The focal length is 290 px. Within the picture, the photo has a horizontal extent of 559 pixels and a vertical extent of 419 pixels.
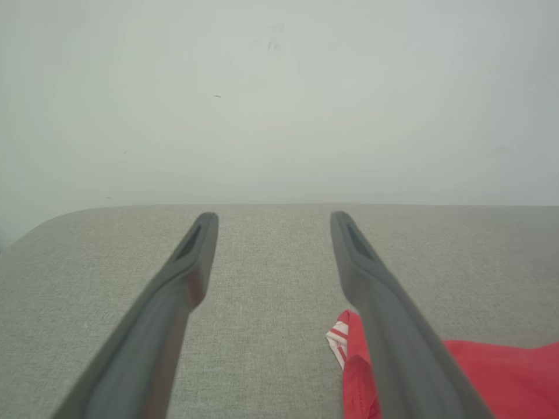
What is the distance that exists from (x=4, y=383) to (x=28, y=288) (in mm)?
126

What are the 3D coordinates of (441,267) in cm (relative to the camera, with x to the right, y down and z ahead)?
(20.0, 7.2, 34.9)

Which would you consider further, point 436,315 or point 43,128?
point 43,128

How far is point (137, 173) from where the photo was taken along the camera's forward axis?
647 mm

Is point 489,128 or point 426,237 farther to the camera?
point 489,128

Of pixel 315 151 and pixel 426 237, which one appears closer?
pixel 426 237

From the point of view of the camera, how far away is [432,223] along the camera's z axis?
44.9 cm

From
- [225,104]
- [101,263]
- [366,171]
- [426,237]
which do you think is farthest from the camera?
[366,171]

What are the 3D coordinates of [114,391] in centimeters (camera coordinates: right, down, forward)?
(-3.1, 3.4, 5.4)

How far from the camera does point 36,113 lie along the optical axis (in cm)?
57.8

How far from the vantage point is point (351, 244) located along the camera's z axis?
87 mm

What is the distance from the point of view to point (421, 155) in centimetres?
64.6

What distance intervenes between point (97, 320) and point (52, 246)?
0.633 ft

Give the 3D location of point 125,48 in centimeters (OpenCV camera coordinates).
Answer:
(-29.0, -30.4, 52.5)

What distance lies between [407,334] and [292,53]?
0.578m

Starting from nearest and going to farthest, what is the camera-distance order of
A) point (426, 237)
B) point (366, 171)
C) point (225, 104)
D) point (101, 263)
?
point (101, 263) → point (426, 237) → point (225, 104) → point (366, 171)

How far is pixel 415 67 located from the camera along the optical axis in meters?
0.556

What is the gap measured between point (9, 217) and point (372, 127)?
90.0cm

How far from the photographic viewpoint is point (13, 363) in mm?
242

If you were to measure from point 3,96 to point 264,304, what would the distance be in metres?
0.690

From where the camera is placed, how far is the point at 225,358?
0.249 m

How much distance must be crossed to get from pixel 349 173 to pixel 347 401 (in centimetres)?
52.1

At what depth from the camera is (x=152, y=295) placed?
2.79 inches
